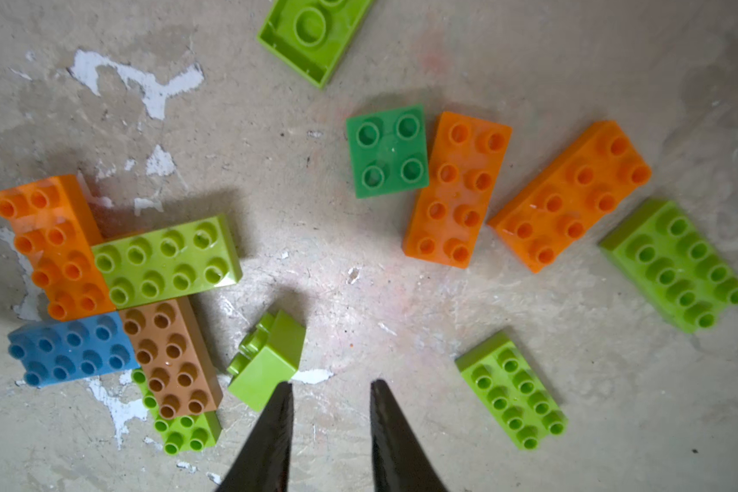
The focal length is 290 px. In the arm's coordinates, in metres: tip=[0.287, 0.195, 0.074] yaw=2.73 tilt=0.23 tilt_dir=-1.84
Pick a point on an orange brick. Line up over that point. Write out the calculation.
Orange brick: at (579, 189)
Where the gripper would land: (335, 300)
Gap right in the image ≈ 0.110 m
Gap up in the image ≈ 0.060 m
Image right, in the arm's axes = (cos(yaw), sin(yaw)) = (cos(2.73), sin(2.73)) = (-0.916, 0.400)
Image up, in the arm's axes = (-sin(yaw), cos(yaw)) = (-0.400, -0.916)
Move = gap right × image right + gap up × image up = 0.110 × (-0.916, 0.400) + 0.060 × (-0.400, -0.916) = (-0.125, -0.011) m
Goal = tip + move = (0.287, 0.195) + (-0.125, -0.011) = (0.162, 0.184) m
Length of the move = √((-0.125)² + (-0.011)²) = 0.125 m
Lined up before the move (within 0.02 m)? 0.125 ≥ 0.02, so no
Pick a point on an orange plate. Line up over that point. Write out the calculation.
Orange plate: at (45, 208)
Where the gripper would land: (335, 300)
Gap right in the image ≈ -0.131 m
Gap up in the image ≈ 0.050 m
Image right, in the arm's axes = (cos(yaw), sin(yaw)) = (cos(2.73), sin(2.73)) = (-0.916, 0.400)
Image up, in the arm's axes = (-sin(yaw), cos(yaw)) = (-0.400, -0.916)
Move = gap right × image right + gap up × image up = -0.131 × (-0.916, 0.400) + 0.050 × (-0.400, -0.916) = (0.100, -0.098) m
Goal = tip + move = (0.287, 0.195) + (0.100, -0.098) = (0.387, 0.097) m
Length of the move = √(0.100² + (-0.098)²) = 0.140 m
Lined up before the move (within 0.02 m)? 0.140 ≥ 0.02, so no
